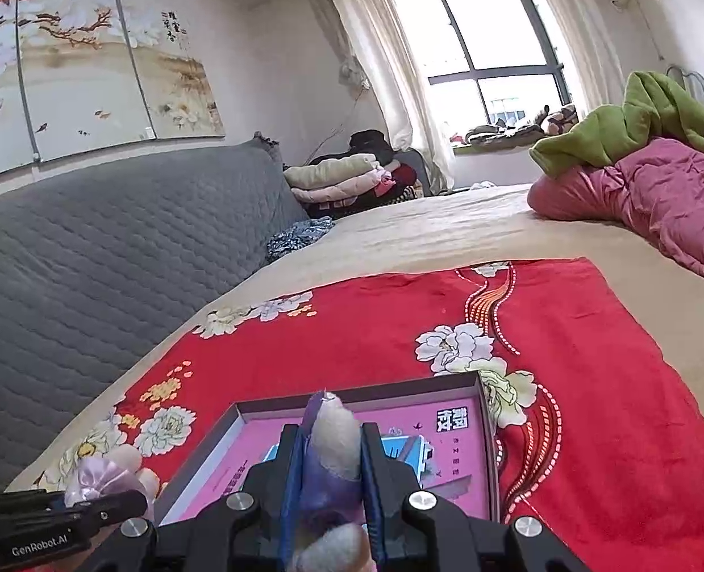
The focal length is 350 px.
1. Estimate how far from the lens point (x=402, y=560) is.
2.1 in.
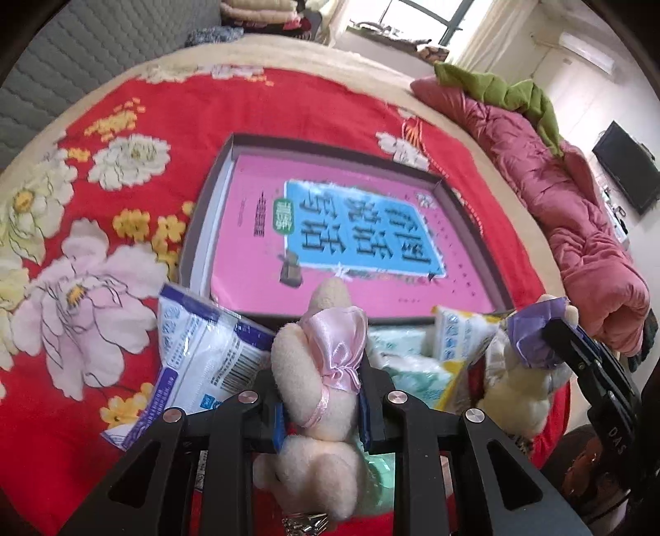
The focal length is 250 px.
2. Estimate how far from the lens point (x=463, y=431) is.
2.4 in.
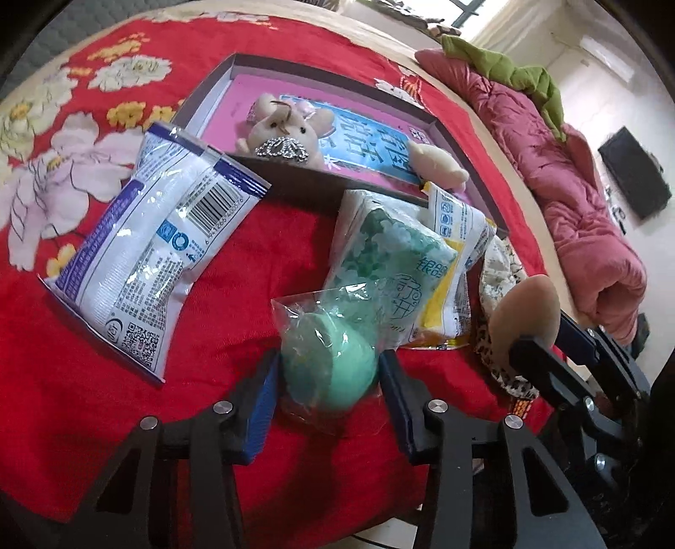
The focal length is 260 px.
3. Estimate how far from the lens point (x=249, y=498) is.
3.5 in.
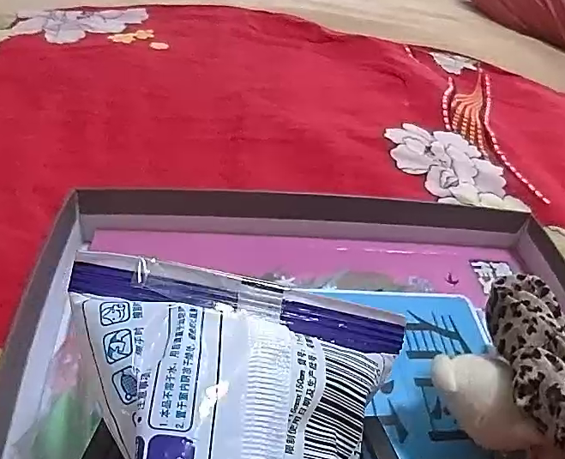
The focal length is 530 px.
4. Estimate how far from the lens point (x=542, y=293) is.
8.8 in.
